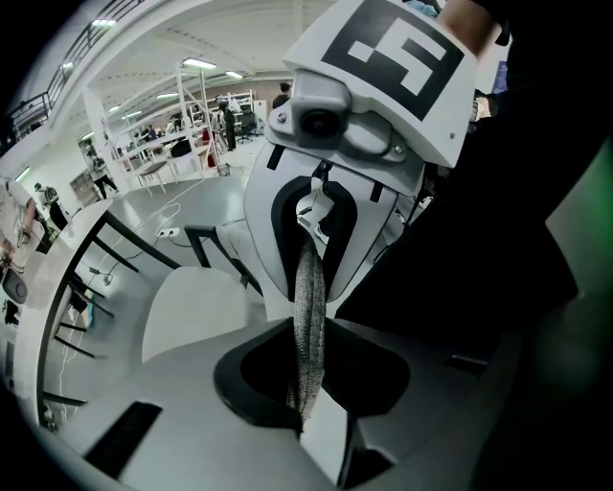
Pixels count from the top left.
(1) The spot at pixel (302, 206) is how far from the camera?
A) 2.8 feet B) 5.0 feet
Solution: B
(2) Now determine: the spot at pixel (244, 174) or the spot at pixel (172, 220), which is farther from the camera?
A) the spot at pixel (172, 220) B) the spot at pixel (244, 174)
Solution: B
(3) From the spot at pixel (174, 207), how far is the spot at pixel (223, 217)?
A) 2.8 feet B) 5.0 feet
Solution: A
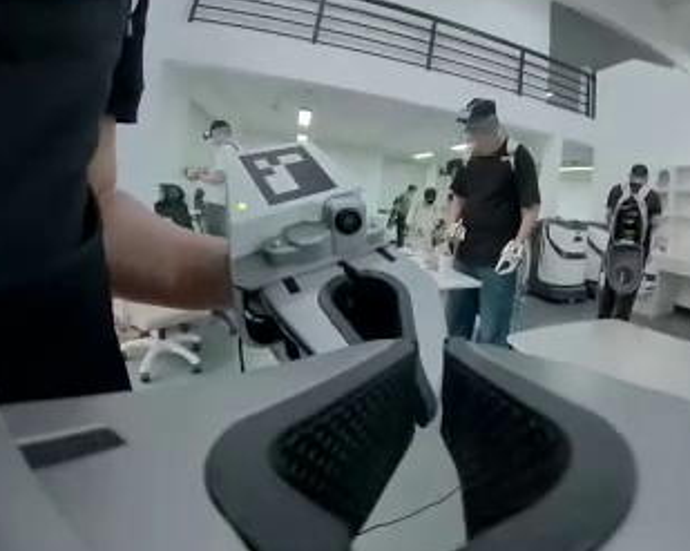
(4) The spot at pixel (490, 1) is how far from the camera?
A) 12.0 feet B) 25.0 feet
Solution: A
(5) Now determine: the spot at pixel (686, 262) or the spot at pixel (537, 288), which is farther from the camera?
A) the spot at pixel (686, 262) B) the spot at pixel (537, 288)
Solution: B
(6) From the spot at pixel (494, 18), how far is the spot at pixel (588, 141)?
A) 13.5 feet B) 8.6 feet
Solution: B
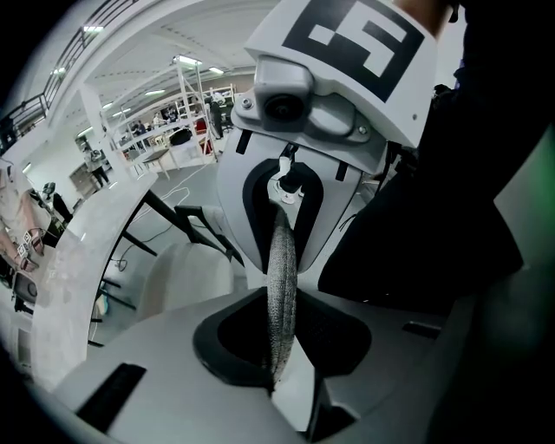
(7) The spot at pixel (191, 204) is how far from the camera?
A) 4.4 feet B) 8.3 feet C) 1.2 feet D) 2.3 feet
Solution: A
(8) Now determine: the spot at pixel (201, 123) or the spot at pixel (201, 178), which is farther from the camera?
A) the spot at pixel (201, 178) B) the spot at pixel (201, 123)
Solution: B
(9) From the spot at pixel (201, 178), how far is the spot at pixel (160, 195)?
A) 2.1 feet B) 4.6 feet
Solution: A
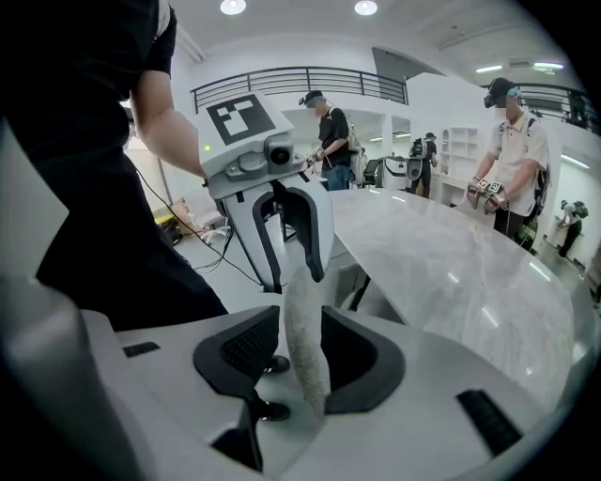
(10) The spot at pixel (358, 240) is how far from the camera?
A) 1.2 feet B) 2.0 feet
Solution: A
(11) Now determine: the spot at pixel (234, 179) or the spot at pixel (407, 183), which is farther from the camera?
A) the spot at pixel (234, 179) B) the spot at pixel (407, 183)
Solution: B
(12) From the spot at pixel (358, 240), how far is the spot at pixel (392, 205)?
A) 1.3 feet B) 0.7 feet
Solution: A
